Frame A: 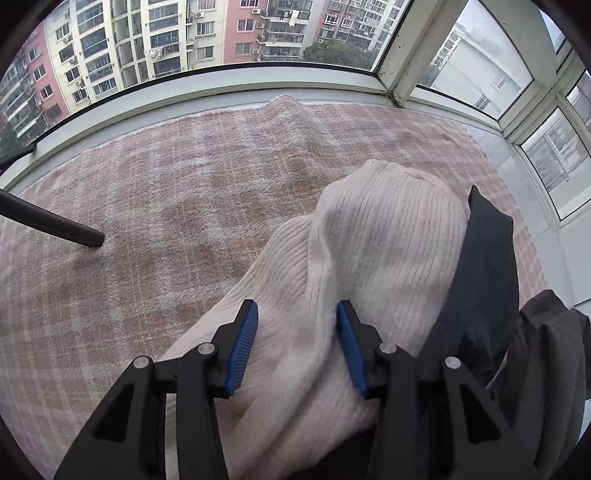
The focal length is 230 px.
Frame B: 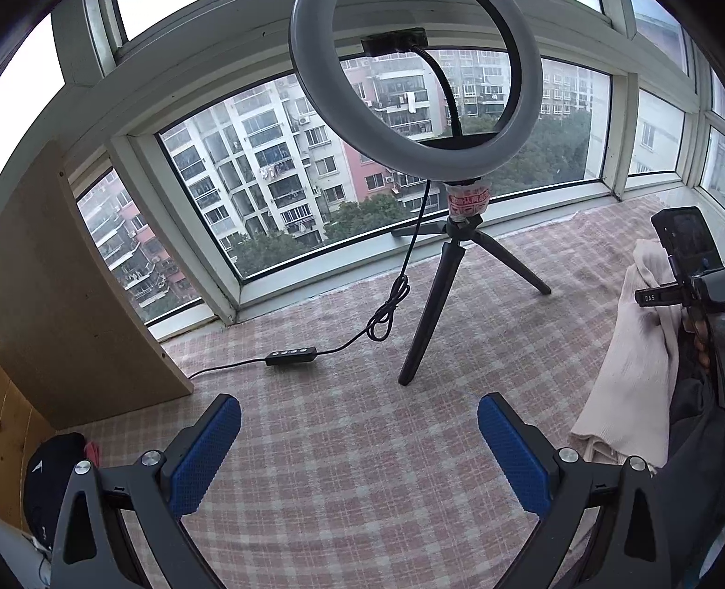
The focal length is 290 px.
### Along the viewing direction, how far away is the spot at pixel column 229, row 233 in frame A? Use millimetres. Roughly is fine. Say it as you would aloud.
one hundred sixty-nine millimetres

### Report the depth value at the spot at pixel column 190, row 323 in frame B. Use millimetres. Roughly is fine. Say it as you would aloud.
four hundred thirty-seven millimetres

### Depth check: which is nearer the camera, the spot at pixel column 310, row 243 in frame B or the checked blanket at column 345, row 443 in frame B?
the checked blanket at column 345, row 443 in frame B

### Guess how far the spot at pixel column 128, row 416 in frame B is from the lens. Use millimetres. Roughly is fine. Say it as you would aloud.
three hundred thirty-six millimetres

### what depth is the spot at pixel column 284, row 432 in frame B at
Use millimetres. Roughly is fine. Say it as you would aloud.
two hundred ninety-one millimetres

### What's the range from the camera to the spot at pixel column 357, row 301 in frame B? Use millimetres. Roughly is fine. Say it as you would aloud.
four hundred five millimetres

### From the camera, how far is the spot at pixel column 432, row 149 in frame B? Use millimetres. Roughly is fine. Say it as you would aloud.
two hundred nine millimetres

